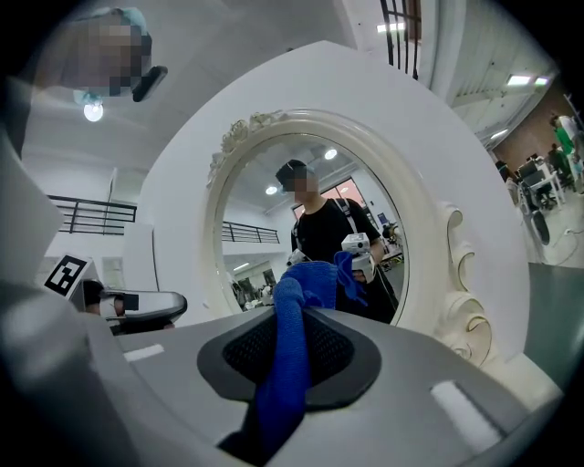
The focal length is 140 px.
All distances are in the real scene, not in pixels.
Input: Kindly provide the distance between pixel column 201, row 211 and pixel column 385, row 147.
Output: It comes to 47.0 cm.
Input: please estimate depth for pixel column 385, row 147
Output: Approximately 16.1 cm.
Input: Please tell me the depth of pixel column 406, row 175 as seen from the camera.
Output: Estimated at 15.2 cm.
Input: depth of pixel column 292, row 125
Output: Looks like 25.1 cm.
Input: What's the depth to pixel column 384, row 154?
Output: 16.4 cm or so.
Input: Assess if pixel column 201, row 211 is at a larger distance from the camera than pixel column 387, row 196.
Output: Yes.
